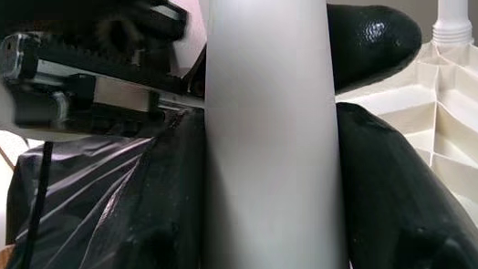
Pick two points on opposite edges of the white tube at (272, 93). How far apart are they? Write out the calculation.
Physical size ≈ 2.9 cm
Opposite edges: (207, 93), (333, 93)
Size in the image = 333 - 207 = 126 px
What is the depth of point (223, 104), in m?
0.081
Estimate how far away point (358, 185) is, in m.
0.071
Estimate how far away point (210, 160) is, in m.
0.079
